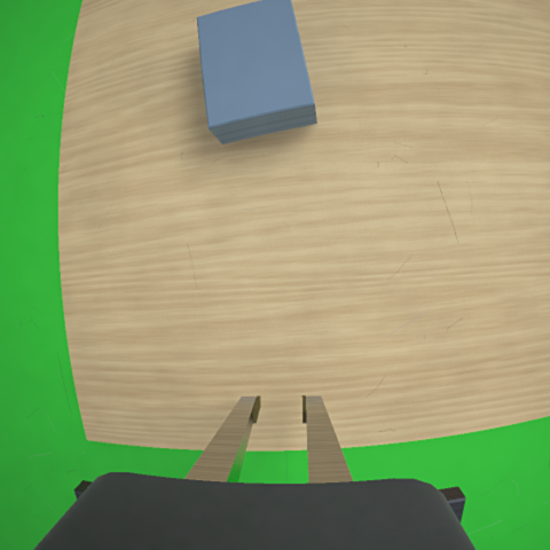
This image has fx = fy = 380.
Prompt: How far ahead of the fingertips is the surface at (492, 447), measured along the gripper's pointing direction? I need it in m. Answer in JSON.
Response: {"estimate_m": 0.011}

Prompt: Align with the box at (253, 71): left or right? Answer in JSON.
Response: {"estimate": "left"}

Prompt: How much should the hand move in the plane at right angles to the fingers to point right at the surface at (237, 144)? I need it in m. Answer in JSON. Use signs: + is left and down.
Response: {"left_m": 0.023, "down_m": -0.120}

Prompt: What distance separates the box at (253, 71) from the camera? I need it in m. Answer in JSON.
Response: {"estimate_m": 0.155}

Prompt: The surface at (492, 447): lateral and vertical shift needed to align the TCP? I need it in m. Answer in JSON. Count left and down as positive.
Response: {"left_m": -0.113, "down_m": 0.040}

